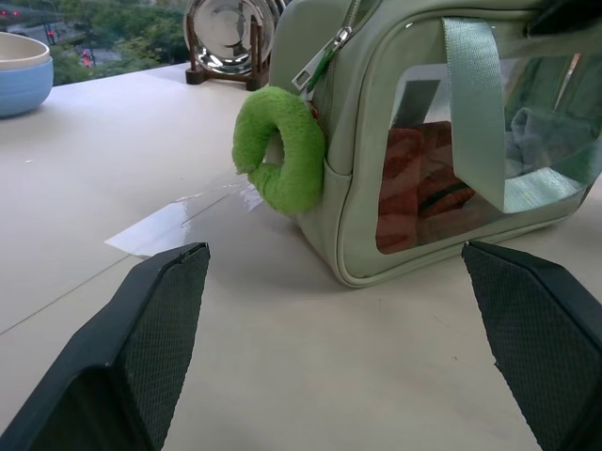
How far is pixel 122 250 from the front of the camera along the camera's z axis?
265 millimetres

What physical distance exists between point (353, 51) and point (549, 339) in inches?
5.96

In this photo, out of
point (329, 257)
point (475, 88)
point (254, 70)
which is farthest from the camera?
point (254, 70)

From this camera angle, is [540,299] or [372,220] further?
[372,220]

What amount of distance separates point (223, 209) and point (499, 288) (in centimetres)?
25.6

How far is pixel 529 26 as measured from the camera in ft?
0.581

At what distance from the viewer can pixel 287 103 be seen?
201 mm

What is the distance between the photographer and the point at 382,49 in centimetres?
16.3

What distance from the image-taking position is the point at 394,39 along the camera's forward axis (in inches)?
6.37

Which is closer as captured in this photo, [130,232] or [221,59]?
[130,232]

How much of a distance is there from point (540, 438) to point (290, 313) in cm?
16.2

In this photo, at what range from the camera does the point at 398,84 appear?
0.176 metres

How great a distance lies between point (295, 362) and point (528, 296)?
141 mm

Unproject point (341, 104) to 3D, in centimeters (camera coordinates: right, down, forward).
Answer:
(2.0, -6.2, 18.6)

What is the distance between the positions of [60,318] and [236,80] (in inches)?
19.83

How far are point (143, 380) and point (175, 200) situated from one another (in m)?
0.277

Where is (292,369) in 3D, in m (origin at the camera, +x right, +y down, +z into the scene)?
(-0.005, 0.073, 0.189)

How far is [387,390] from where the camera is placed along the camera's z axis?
181 mm

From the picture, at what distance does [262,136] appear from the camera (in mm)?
221

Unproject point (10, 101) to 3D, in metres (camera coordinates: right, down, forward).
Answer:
(-0.332, -0.144, 0.418)

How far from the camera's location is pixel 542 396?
0.226 ft

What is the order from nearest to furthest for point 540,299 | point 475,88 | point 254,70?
point 540,299, point 475,88, point 254,70

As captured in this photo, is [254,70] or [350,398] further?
[254,70]
